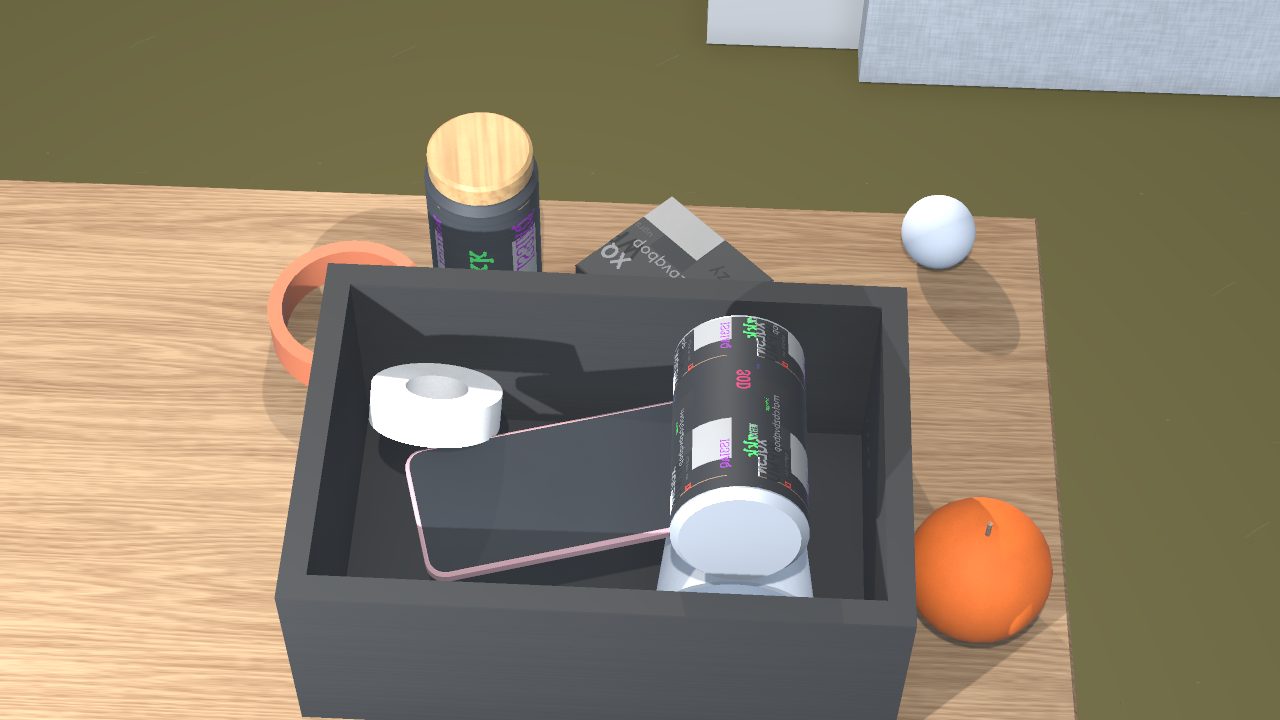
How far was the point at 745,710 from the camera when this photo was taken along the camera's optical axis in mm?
1147

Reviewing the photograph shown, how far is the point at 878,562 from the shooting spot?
1.139 metres

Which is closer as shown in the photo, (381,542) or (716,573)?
(716,573)

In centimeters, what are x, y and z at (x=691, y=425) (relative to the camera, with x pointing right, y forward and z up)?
(2.5, 110.3, -3.1)

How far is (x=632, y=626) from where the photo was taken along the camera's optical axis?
1084mm

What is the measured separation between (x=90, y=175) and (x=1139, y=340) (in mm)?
1182

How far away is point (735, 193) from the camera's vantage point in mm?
2602

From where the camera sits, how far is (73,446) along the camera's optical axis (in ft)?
4.166

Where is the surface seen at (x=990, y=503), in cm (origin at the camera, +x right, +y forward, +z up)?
(17.9, 117.9, -7.3)

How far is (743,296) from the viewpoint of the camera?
118.5 cm

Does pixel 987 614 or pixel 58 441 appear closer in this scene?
pixel 987 614

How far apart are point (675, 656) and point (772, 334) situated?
0.165m

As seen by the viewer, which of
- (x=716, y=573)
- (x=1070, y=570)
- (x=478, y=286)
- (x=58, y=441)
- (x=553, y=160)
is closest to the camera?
(x=716, y=573)

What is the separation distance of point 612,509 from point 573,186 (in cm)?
148.7

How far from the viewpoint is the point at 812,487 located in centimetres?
125.6

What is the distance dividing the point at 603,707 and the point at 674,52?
5.474 ft

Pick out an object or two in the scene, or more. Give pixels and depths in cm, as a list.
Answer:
- phone (544, 493): 114.8 cm
- can (739, 449): 107.9 cm

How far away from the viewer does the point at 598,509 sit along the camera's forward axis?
3.753 ft
